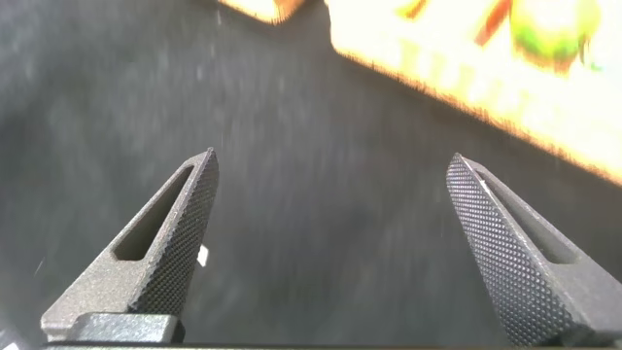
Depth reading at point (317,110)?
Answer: 347 millimeters.
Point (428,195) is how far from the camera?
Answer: 290 millimeters.
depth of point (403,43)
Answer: 297 millimeters.
